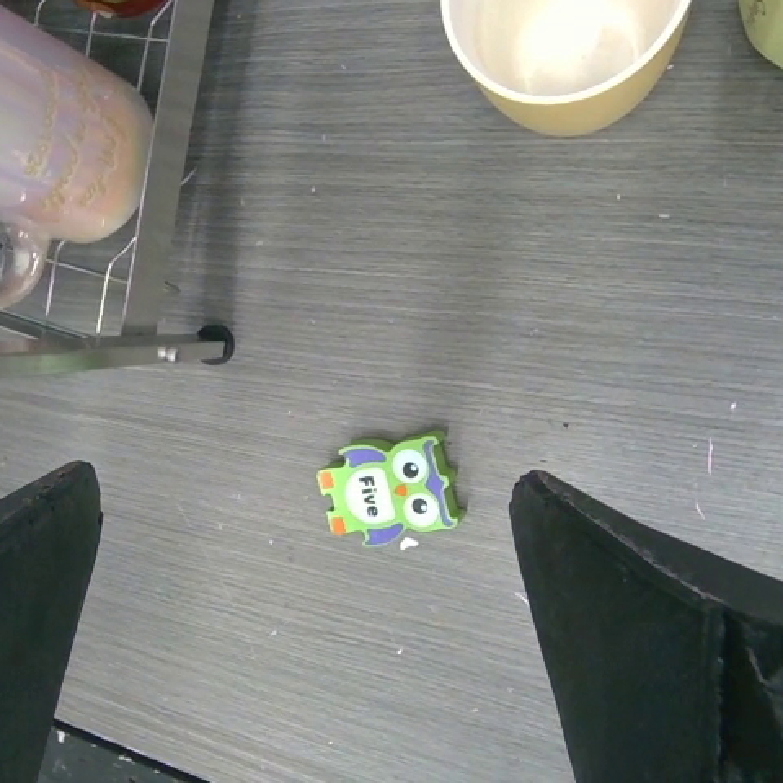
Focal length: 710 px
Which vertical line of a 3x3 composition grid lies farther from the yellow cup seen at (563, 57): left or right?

Left

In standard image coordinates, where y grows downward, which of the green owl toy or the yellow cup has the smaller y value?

The yellow cup

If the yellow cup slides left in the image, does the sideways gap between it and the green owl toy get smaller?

Yes

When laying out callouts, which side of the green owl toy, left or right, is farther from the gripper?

Right

